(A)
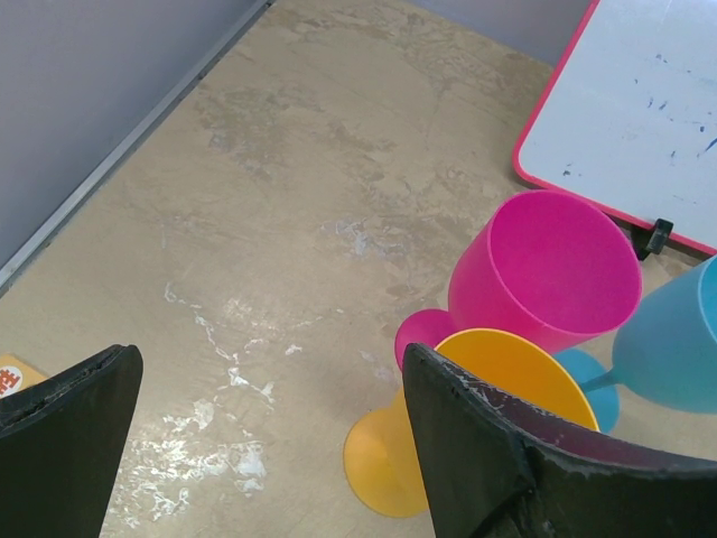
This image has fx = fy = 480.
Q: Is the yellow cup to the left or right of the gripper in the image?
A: right
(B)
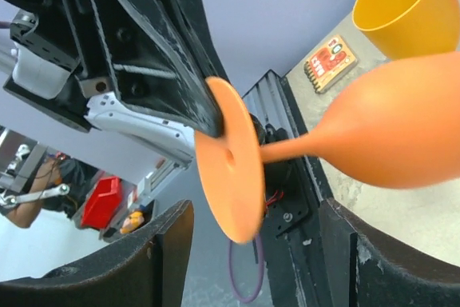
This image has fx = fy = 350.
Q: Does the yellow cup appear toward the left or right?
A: right
